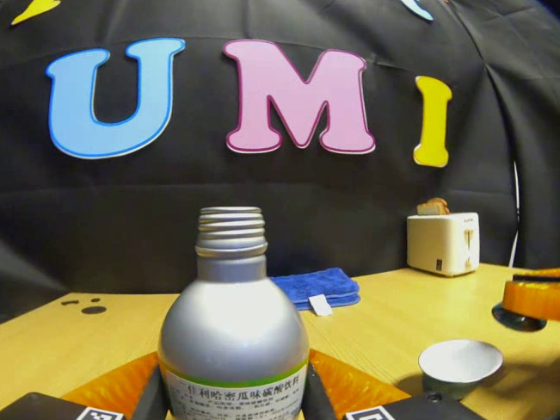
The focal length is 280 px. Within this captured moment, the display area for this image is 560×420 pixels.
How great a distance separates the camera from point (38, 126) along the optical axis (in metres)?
0.385

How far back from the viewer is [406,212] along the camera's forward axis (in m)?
0.662

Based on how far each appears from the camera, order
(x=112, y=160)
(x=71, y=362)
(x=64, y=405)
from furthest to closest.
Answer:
1. (x=112, y=160)
2. (x=71, y=362)
3. (x=64, y=405)

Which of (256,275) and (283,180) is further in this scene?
(283,180)

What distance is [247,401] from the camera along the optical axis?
76mm

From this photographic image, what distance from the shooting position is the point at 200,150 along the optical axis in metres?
0.488

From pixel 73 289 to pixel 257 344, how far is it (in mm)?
616

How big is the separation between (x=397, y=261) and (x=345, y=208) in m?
0.243

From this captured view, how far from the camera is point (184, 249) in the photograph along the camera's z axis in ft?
1.715

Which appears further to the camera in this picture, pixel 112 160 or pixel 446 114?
pixel 446 114

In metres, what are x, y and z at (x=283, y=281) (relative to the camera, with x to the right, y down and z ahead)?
(0.010, 0.168, 0.560)

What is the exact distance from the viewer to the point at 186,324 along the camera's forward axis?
3.40 inches

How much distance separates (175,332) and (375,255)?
644 millimetres

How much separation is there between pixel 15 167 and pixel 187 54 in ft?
1.522

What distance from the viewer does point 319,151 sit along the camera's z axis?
1.825ft

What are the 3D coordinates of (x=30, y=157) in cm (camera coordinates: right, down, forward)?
(-51.0, -14.1, 38.9)

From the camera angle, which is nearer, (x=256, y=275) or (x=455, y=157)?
(x=256, y=275)

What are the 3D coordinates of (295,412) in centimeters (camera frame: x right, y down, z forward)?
(1.2, 10.0, 9.0)

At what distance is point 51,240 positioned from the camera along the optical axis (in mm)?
432

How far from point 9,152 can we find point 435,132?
1.055 m

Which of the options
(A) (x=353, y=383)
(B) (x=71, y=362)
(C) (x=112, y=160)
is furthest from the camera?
(C) (x=112, y=160)

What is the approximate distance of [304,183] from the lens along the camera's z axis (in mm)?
565
